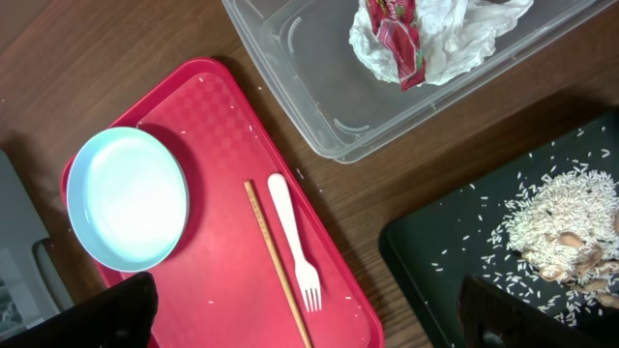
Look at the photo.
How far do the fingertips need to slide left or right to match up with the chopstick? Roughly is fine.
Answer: Left: 7 centimetres.
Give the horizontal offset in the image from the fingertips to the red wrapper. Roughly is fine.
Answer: Right: 8 centimetres.
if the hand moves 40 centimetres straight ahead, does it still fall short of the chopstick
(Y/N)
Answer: N.
